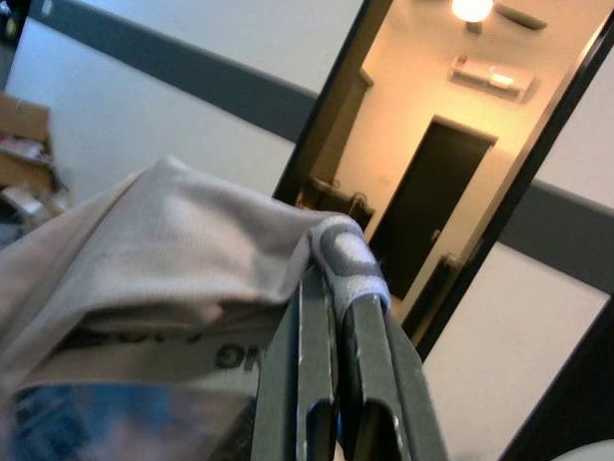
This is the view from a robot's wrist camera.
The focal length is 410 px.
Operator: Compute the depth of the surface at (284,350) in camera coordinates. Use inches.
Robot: 2.7 inches from the camera.
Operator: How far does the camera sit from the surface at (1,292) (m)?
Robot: It's 0.121 metres away.
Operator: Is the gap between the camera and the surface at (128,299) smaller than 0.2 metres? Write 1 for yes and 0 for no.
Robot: 1
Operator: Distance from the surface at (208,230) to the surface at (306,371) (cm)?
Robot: I get 6.0 centimetres.
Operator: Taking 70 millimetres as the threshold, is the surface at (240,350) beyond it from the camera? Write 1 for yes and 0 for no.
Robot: 1
